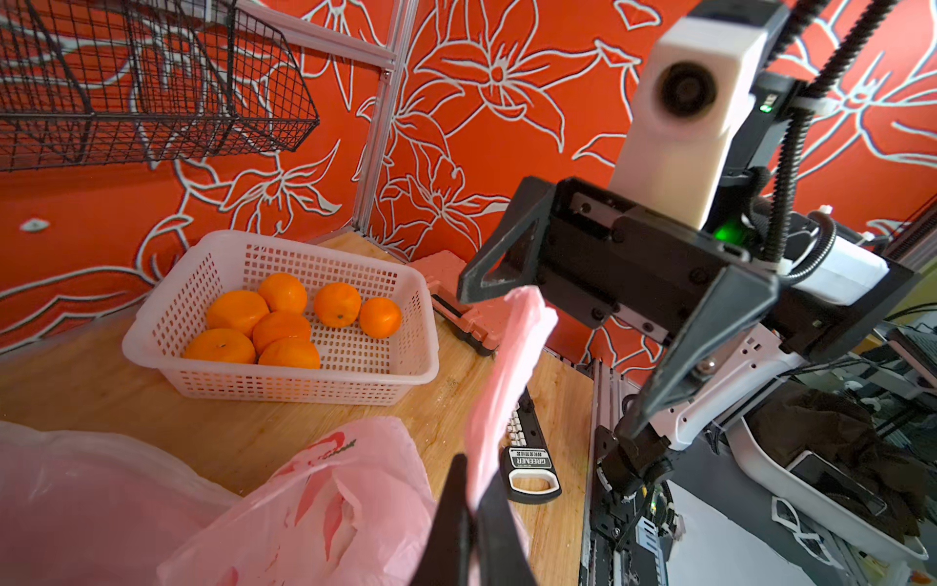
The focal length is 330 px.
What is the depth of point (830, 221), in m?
0.259
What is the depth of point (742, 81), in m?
0.125
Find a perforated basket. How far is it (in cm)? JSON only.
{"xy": [304, 385], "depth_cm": 42.5}
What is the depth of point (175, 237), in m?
0.515
